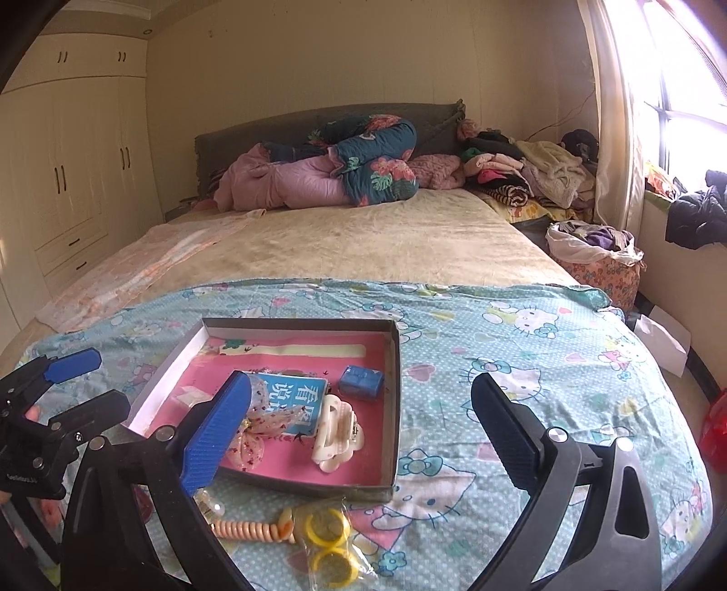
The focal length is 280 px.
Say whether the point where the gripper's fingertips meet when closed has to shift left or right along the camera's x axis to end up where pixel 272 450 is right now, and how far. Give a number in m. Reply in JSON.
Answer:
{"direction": "left", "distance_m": 0.089}

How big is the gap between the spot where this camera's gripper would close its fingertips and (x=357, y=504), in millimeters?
146

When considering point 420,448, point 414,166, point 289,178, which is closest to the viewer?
point 420,448

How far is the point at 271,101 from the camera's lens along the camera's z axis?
1806mm

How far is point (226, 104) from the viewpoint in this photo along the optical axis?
180.2 cm

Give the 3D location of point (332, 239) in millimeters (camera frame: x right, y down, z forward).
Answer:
(-79, -164, 770)

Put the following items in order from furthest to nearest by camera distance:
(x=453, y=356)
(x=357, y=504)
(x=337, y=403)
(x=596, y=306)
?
(x=596, y=306), (x=453, y=356), (x=337, y=403), (x=357, y=504)

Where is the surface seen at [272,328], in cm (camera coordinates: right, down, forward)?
(-12.8, 4.4, 39.0)

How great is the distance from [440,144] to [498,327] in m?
1.751

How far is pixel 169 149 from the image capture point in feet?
6.513

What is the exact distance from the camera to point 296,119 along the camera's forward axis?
178.0cm

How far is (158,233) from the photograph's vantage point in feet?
4.004

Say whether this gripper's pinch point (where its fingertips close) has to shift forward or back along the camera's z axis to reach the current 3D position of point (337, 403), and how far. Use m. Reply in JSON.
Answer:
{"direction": "forward", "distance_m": 0.132}

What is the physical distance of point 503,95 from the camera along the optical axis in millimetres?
1608

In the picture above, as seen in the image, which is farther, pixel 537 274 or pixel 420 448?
pixel 537 274

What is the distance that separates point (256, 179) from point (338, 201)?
19.30 inches

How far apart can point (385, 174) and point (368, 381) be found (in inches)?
41.48

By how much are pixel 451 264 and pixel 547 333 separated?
0.291 m

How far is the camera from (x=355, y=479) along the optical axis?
0.211 meters

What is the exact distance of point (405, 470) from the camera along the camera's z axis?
21.5 cm

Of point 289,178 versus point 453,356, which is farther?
point 289,178

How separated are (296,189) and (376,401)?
112.5 cm

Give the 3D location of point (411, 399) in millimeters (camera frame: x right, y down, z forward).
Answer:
(56, 111, 291)

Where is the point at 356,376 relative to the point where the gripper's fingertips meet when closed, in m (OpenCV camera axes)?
(-0.006, 0.047, 0.164)

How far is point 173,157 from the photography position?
2.032 m

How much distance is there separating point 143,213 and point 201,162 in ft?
2.939

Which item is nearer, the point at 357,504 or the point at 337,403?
the point at 357,504
